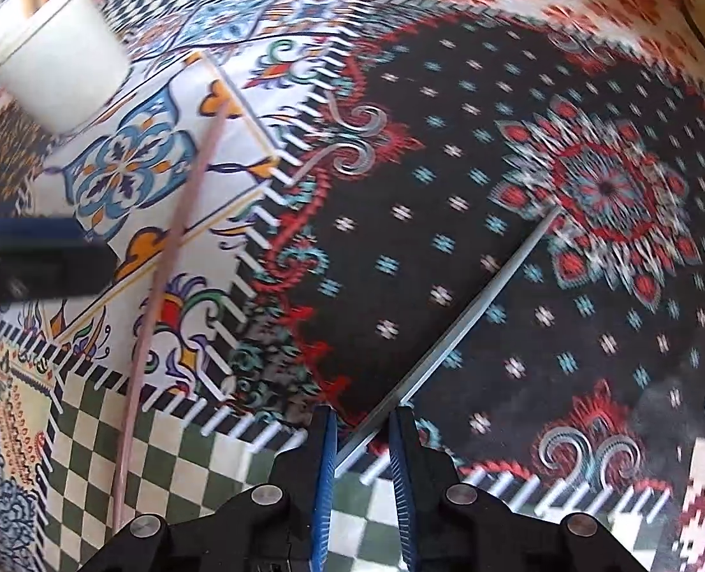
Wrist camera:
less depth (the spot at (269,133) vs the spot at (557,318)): the spot at (557,318)
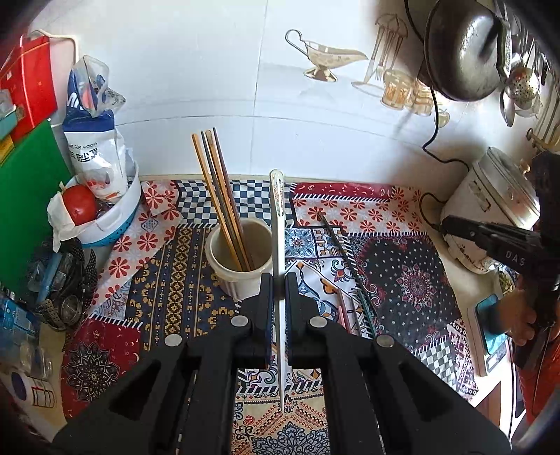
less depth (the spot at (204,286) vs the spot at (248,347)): the spot at (248,347)
